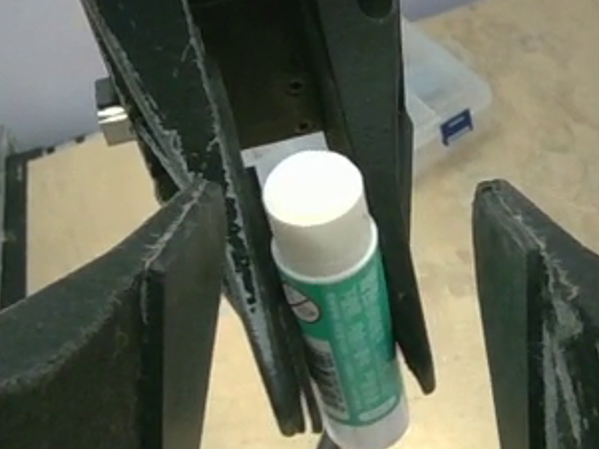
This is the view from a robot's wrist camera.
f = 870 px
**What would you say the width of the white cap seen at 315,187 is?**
1.6 centimeters.

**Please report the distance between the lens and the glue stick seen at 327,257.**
14.9 centimeters.

